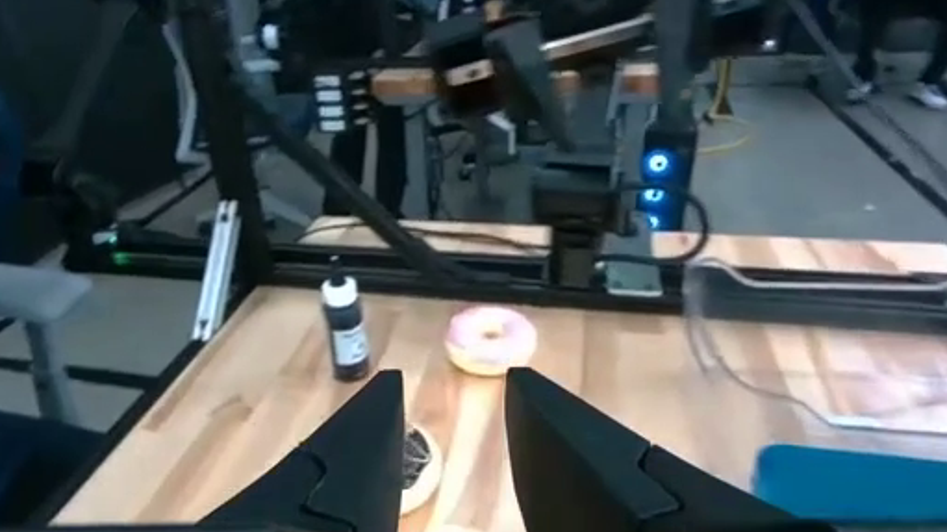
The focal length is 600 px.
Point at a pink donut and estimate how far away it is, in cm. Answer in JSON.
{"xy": [493, 332], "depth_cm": 55.4}
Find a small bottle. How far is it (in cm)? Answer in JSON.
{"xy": [341, 293], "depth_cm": 50.6}
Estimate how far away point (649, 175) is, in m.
2.171
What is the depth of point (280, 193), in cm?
267.8
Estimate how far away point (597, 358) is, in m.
0.550
